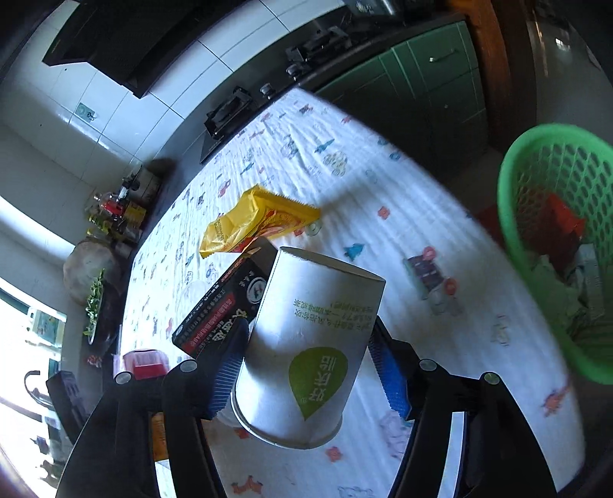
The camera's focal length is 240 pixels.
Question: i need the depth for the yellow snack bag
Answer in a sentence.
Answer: The depth is 187 millimeters.

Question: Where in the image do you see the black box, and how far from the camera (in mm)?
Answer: (x=226, y=303), 197 millimeters

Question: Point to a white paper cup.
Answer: (x=310, y=337)

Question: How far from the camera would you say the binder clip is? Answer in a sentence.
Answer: I can't answer that: there isn't a binder clip in the photo.

